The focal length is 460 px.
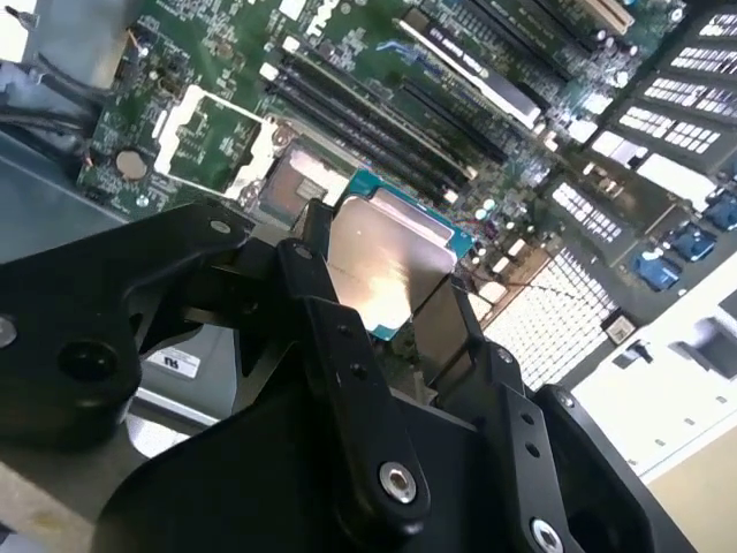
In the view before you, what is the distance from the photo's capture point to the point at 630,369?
0.731ft

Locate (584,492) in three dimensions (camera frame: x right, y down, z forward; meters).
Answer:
(0.045, 0.045, 0.094)

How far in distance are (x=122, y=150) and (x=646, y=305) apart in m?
0.34

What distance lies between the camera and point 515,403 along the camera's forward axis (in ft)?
0.31

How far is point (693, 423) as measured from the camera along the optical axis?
501mm

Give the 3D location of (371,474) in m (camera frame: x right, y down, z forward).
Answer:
(0.000, 0.026, 0.061)

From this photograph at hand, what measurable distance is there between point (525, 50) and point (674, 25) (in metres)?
0.09

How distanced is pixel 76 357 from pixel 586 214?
285mm

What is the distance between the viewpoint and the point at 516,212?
1.121 feet

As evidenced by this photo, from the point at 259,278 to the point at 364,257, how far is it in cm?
4.8

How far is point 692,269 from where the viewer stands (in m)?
0.22

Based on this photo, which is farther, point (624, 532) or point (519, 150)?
point (519, 150)

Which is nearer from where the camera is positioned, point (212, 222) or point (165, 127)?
point (212, 222)

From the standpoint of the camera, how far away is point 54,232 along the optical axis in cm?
28.7

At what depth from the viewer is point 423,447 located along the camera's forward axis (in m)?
0.08

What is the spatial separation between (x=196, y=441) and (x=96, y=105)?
33.2 centimetres

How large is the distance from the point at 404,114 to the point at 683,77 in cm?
16.6

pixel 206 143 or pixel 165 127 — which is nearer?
pixel 165 127

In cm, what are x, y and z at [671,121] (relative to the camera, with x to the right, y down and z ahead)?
(17.3, -8.8, 25.6)

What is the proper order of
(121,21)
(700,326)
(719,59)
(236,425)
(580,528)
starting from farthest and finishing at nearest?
1. (700,326)
2. (121,21)
3. (719,59)
4. (580,528)
5. (236,425)

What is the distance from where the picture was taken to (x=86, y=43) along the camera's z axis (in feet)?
0.97

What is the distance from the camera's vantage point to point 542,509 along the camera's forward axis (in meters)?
0.07

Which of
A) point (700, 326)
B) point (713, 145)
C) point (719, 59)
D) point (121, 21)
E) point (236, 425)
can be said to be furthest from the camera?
point (700, 326)
